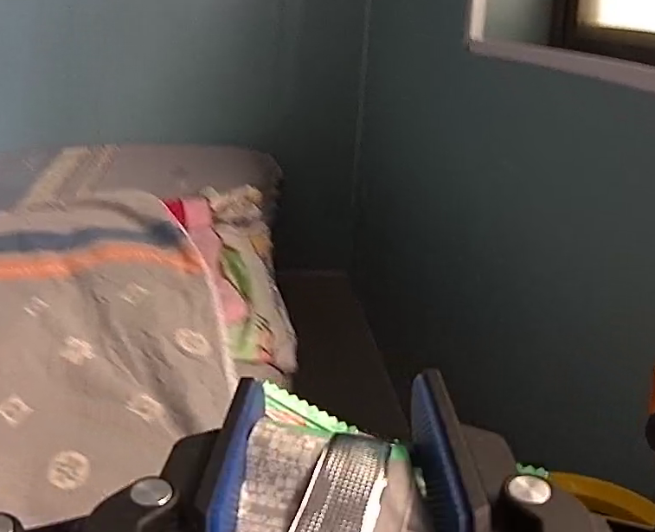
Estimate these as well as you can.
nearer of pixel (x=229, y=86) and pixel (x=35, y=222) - pixel (x=35, y=222)
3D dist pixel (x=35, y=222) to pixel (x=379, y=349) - 0.98 m
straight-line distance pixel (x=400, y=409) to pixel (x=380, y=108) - 0.83 m
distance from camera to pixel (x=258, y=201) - 1.05 m
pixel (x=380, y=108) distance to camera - 1.47 m
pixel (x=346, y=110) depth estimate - 1.69 m
